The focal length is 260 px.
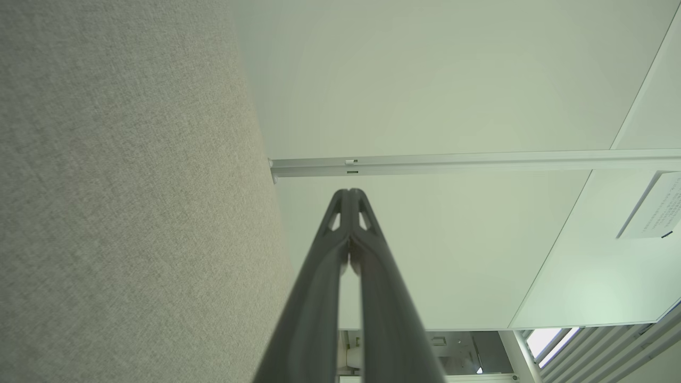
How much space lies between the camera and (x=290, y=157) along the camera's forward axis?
724 mm

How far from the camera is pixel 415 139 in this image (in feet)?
2.134

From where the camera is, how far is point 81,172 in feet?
0.411

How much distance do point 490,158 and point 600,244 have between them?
0.555 m

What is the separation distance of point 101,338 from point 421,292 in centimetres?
104.4

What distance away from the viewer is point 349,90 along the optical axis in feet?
1.958

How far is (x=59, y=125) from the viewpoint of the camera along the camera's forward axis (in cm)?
11.6

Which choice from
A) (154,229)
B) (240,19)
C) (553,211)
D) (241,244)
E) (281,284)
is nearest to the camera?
(154,229)

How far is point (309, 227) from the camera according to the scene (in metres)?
0.876

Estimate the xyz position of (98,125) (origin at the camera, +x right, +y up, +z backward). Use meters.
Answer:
(-0.132, 0.032, -0.135)

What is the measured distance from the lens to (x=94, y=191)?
13.2 cm

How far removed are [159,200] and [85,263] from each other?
5.9 cm

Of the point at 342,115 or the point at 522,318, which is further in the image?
the point at 522,318

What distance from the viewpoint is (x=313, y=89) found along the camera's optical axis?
605 mm

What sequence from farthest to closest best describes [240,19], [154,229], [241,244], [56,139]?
[240,19] → [241,244] → [154,229] → [56,139]

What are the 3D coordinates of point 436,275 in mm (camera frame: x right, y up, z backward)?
(346, -338, -948)

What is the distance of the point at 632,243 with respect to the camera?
0.812 meters

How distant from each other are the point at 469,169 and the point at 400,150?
0.621 ft

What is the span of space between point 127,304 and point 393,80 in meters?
0.573

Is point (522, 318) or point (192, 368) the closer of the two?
point (192, 368)

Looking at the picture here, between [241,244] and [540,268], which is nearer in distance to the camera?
[241,244]

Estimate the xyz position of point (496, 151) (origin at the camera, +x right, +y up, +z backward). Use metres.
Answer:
(0.388, 0.081, -0.651)

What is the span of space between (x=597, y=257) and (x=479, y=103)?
0.752 meters
